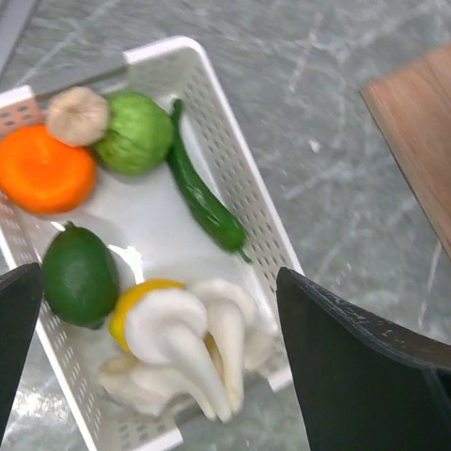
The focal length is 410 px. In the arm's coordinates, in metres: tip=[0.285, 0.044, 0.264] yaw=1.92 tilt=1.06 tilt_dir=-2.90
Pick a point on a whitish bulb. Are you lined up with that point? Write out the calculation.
Whitish bulb: at (78, 115)
Going straight down, the gripper lands at: (122, 286)
Offset right in the image ≈ -0.043 m
Offset up in the image ≈ 0.130 m
Image right, in the arm's axes = (cos(yaw), sin(yaw)) = (cos(1.92), sin(1.92)) = (-0.342, 0.940)
Image up, in the arm's axes = (-sin(yaw), cos(yaw)) = (-0.940, -0.342)
Move = offset right × image right + offset up × image up = -0.043 × (-0.342, 0.940) + 0.130 × (-0.940, -0.342) = (-0.107, -0.085) m
New position = tip + move = (0.285, 0.044) + (-0.107, -0.085) = (0.178, -0.041) m
Length of the move = √((-0.107)² + (-0.085)²) = 0.137 m
Lined up (within 0.02 m)? 0.137 ≥ 0.02, so no
